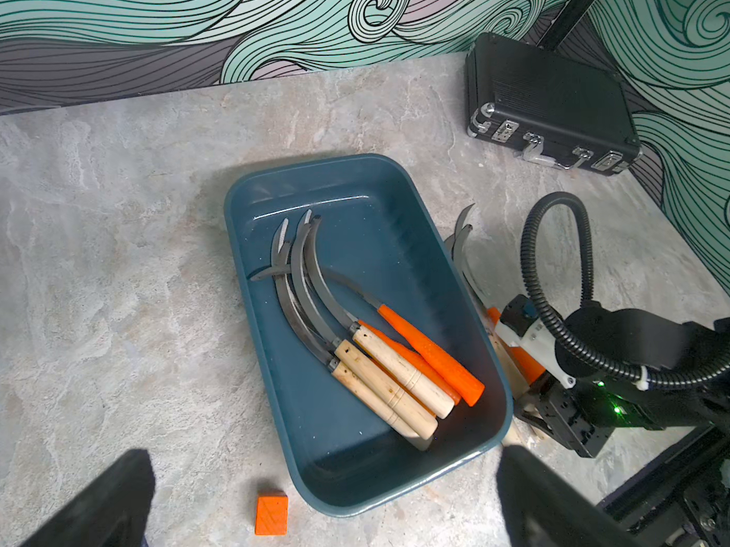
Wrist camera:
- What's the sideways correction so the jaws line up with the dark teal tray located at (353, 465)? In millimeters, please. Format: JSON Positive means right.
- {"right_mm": 30}
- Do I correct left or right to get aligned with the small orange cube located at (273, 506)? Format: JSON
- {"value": "left"}
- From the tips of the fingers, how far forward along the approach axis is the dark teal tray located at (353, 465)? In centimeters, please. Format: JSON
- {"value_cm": 18.1}
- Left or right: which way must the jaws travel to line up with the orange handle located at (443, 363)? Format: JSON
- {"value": "right"}
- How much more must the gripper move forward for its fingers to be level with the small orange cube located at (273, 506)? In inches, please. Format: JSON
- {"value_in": 5.2}
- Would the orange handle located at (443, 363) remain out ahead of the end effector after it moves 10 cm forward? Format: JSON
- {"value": true}
